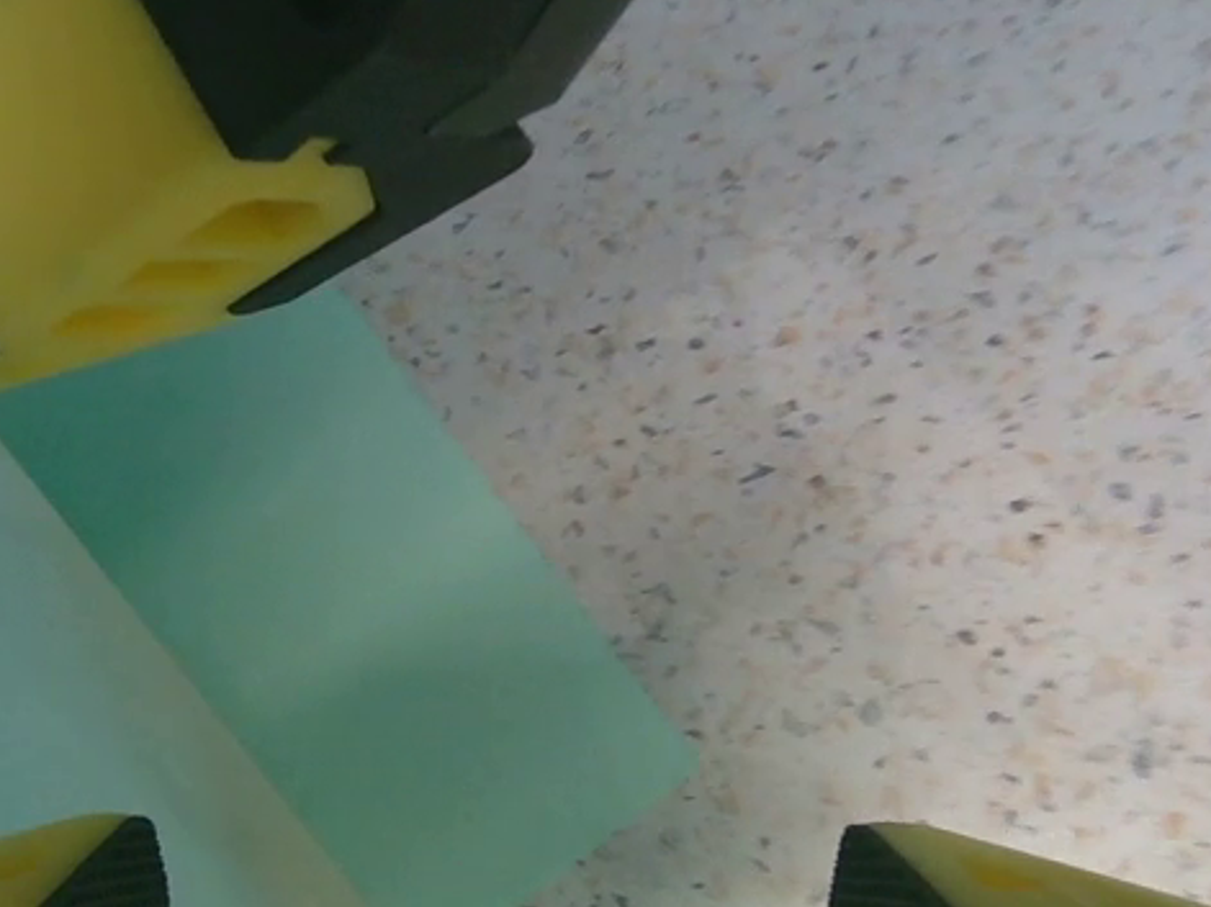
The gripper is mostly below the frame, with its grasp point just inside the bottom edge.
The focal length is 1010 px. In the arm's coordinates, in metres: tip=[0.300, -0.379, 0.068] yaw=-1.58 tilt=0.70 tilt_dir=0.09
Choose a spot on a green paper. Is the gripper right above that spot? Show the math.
Green paper: pixel (57, 707)
Where the gripper would land: (530, 818)
Error right in the picture ~ -0.073 m
Error up in the picture ~ 0.014 m
Picture right, in the arm's axes = (cos(yaw), sin(yaw)) = (cos(-1.58), sin(-1.58)) = (-0.009, -1.000)
Picture up, in the arm's axes = (-sin(yaw), cos(yaw)) = (1.000, -0.009)
Move = error right * picture right + error up * picture up = -0.073 * (-0.009, -1.000) + 0.014 * (1.000, -0.009) = (0.015, 0.073) m
Goal = tip + move = (0.300, -0.379) + (0.015, 0.073) = (0.315, -0.306) m
Distance to move = sqrt(0.015**2 + 0.073**2) = 0.075 m
Lined up (within 0.02 m)? 0.075 >= 0.02, so no
